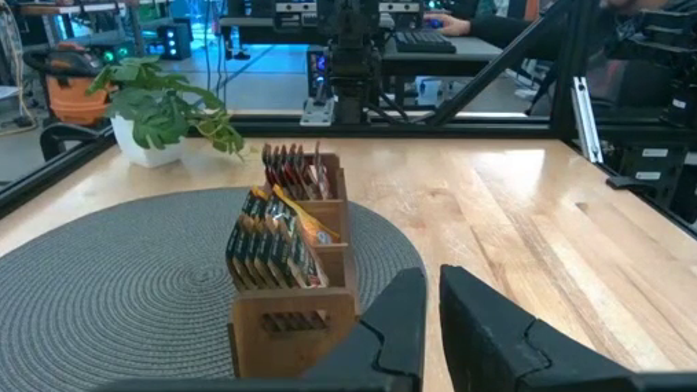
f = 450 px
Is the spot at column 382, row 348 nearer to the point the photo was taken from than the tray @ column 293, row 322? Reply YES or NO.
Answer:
YES.
